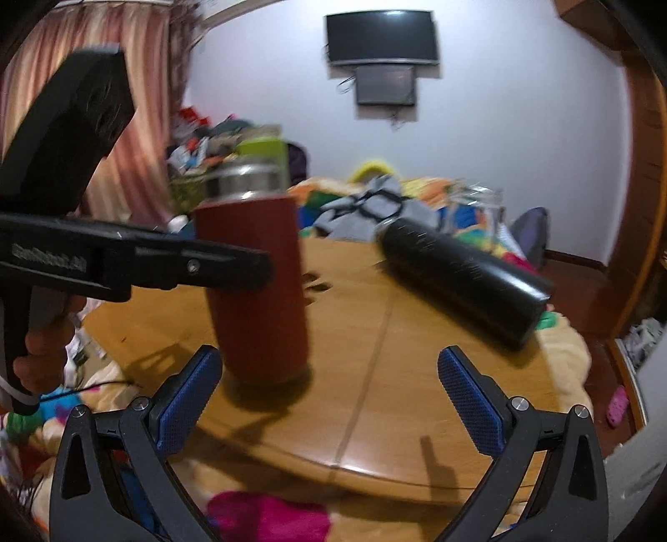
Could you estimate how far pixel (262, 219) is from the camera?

about 11.4 centimeters

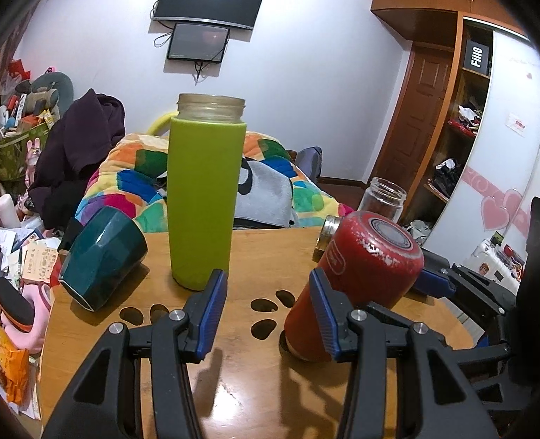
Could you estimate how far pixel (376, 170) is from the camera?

about 228.8 centimeters

